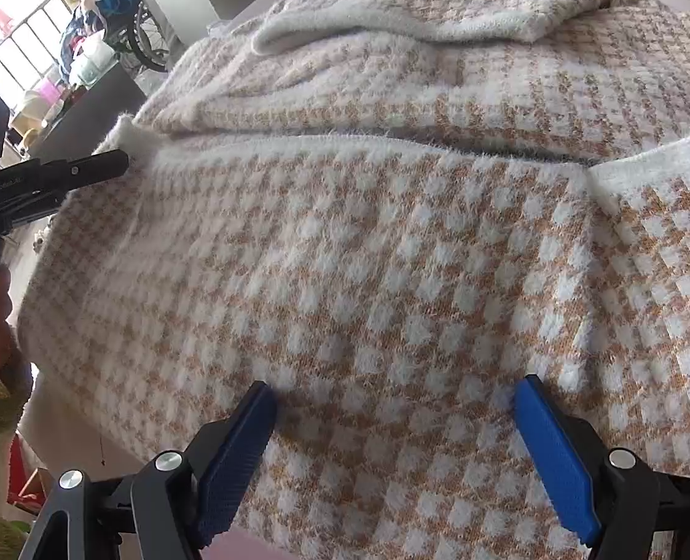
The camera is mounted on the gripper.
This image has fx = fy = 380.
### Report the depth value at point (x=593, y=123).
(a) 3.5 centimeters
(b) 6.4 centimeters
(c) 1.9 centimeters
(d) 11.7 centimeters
(d) 11.7 centimeters

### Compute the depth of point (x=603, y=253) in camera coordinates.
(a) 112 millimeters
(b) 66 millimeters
(a) 112 millimeters

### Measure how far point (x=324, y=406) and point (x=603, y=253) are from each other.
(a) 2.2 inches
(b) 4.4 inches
(b) 4.4 inches

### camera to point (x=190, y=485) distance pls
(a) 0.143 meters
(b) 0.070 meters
(b) 0.070 meters

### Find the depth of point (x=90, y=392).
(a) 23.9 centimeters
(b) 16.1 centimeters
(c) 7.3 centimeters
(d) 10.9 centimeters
(b) 16.1 centimeters

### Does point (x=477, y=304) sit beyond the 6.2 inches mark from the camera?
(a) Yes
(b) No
(b) No

